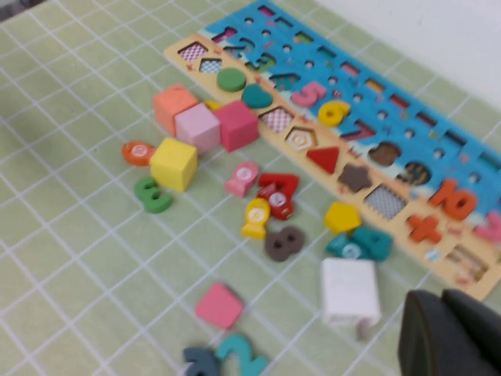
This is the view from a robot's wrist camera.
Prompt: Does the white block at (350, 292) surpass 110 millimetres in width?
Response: no

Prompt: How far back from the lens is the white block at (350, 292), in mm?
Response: about 404 millimetres

